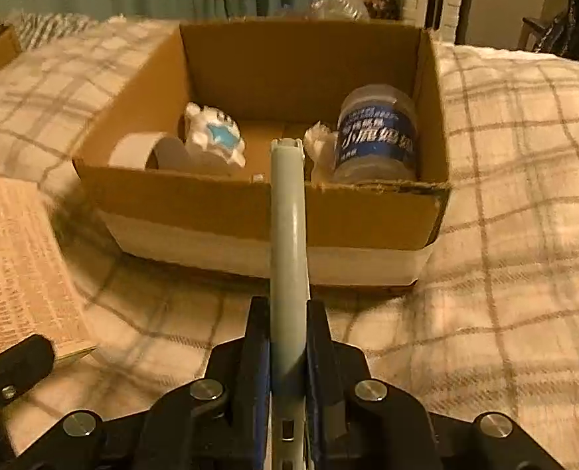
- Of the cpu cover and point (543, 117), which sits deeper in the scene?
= Not in frame
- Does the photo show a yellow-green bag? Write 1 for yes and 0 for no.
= 0
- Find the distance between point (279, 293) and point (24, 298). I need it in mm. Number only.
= 135
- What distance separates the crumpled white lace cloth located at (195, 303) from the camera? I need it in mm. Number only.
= Not visible
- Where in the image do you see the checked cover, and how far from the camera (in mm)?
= (552, 224), 242 mm
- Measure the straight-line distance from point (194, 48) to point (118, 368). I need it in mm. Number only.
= 274
